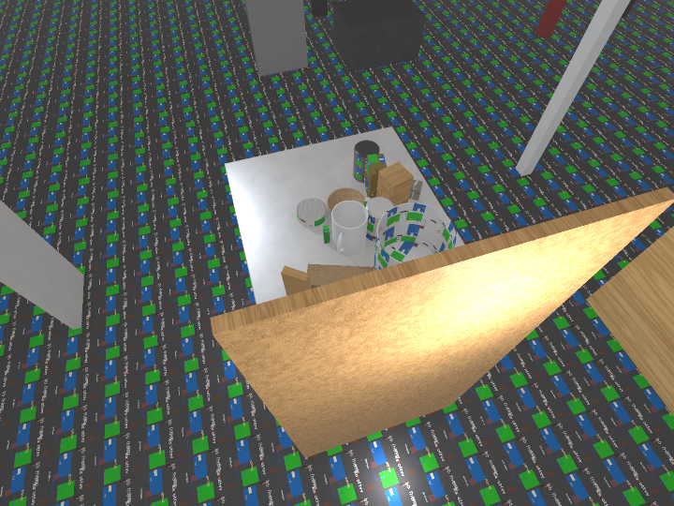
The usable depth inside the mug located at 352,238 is 12 cm.
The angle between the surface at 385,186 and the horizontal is 89 deg.
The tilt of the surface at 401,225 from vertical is 2 deg.
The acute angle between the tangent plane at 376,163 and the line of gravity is 90 deg.
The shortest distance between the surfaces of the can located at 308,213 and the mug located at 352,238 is 5 cm.
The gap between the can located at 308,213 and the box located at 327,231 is 4 cm.
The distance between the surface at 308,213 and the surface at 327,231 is 10 cm.
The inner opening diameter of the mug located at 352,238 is 9 cm.
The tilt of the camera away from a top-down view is 33 deg.
